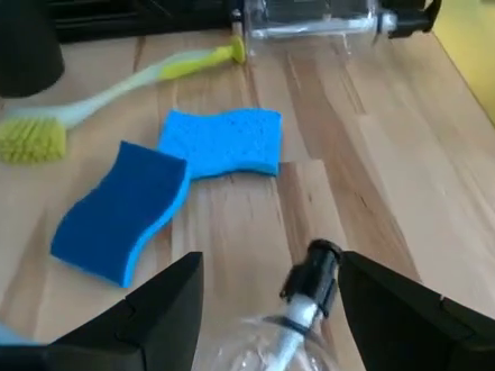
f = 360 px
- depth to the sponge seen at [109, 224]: 26.9 centimeters.
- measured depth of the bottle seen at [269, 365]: 19.3 centimeters.
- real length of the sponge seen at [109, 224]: 10.5 centimeters.
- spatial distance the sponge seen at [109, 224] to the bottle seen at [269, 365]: 15.4 centimeters.
